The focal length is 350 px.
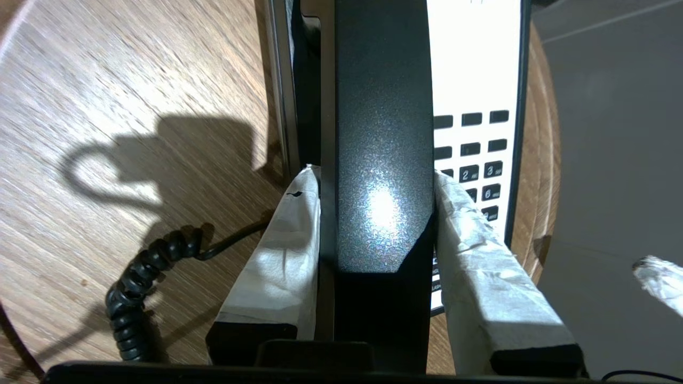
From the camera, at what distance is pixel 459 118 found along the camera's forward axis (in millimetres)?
197

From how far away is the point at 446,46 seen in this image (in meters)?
0.188

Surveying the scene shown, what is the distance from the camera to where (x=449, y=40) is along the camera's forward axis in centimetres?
18.8

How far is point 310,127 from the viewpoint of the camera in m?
0.173

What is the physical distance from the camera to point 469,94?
197mm

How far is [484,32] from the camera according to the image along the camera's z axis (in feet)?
0.634

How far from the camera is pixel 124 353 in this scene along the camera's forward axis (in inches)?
7.25

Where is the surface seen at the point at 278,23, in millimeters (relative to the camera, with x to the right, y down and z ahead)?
(-33, -83, 163)

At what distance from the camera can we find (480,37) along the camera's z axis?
193mm

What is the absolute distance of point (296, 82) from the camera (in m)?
0.164

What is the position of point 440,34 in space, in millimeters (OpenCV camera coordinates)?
(51, -89, 186)

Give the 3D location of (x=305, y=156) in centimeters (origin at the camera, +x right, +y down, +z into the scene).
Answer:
(-2.2, -2.1, 17.7)
